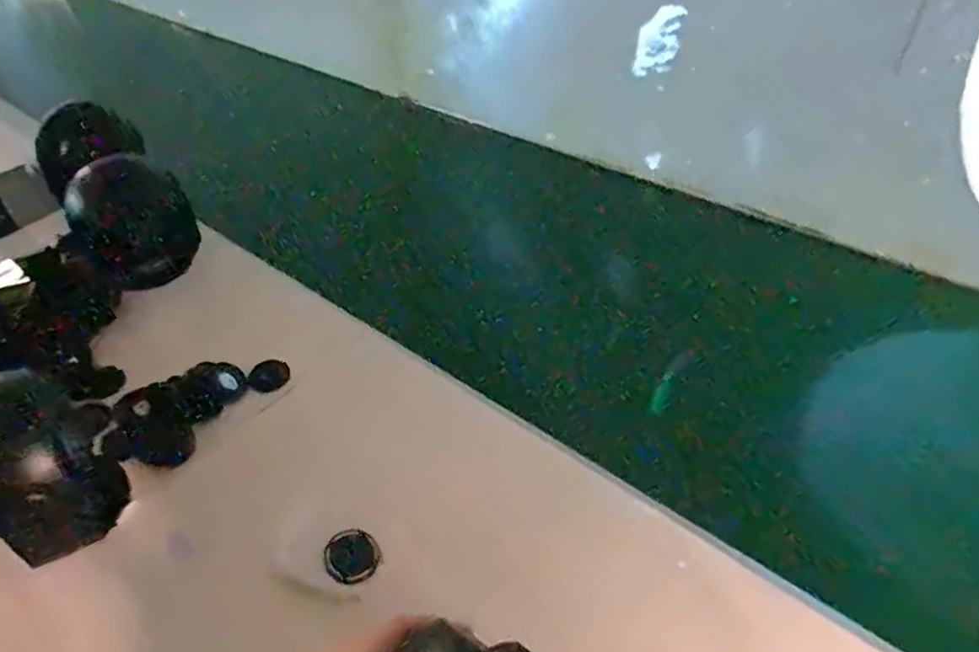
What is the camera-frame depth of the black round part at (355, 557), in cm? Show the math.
Edges: (322, 557), (382, 557)
Physical size across the line of sight ≈ 4.2 cm
Size in the image = 382 - 322 = 60 px
Focal length ≈ 660 px
Distance from the camera = focal length · physical size / size in the image = 660 · 4.2 / 60 = 46.2 cm
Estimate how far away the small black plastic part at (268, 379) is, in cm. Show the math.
Edges: (246, 376), (291, 376)
Physical size across the line of sight ≈ 4.0 cm
Size in the image = 291 - 246 = 45 px
Distance from the camera = focal length · physical size / size in the image = 660 · 4.0 / 45 = 58.7 cm
